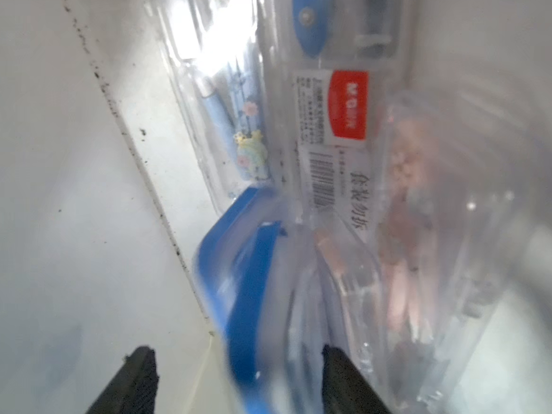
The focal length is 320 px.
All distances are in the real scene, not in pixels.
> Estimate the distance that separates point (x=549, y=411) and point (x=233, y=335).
approximately 12.6cm
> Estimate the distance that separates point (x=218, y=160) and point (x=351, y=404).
approximately 12.8cm
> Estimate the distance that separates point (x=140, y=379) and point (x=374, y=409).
approximately 5.7cm
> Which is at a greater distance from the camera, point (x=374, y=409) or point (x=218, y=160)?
point (x=218, y=160)
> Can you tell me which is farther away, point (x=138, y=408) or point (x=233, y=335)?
point (x=233, y=335)
